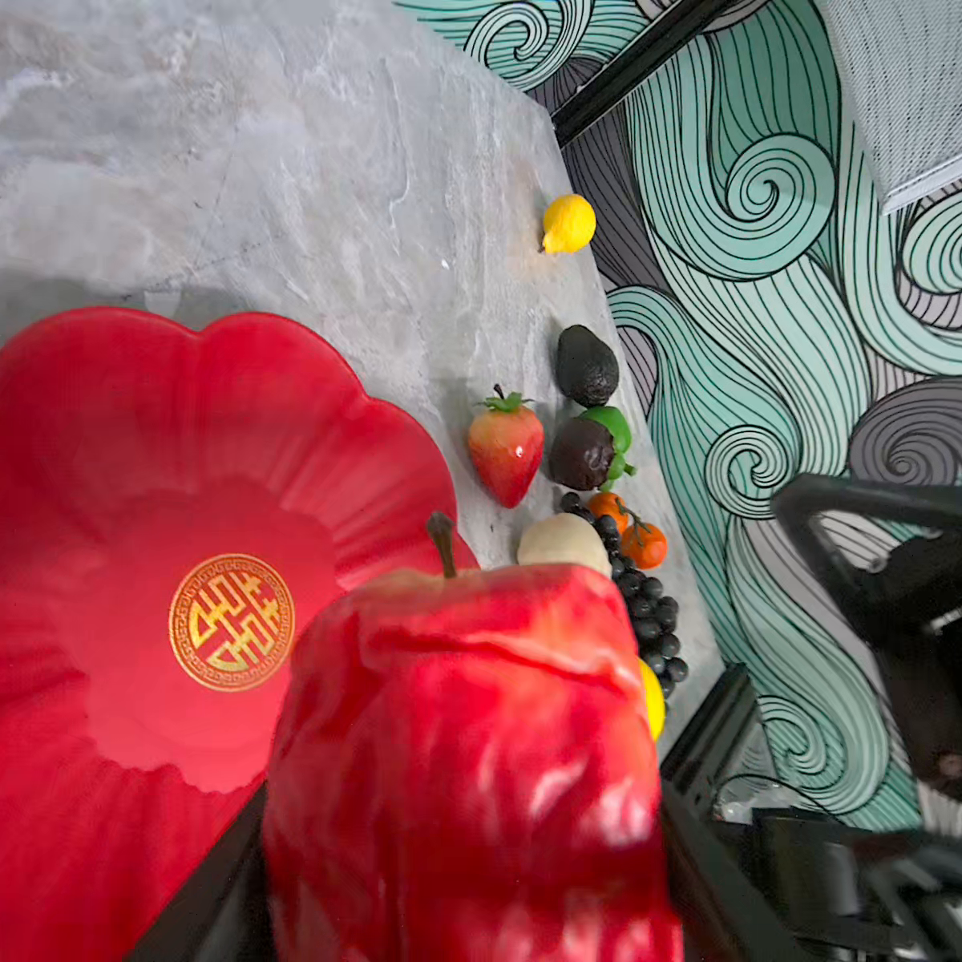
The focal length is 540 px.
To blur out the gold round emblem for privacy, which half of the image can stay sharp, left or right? Right.
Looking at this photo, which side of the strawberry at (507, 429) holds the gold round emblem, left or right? Left.
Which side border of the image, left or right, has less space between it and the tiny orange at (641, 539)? Right.
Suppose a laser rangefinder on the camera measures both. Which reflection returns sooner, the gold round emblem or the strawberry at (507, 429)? The gold round emblem.
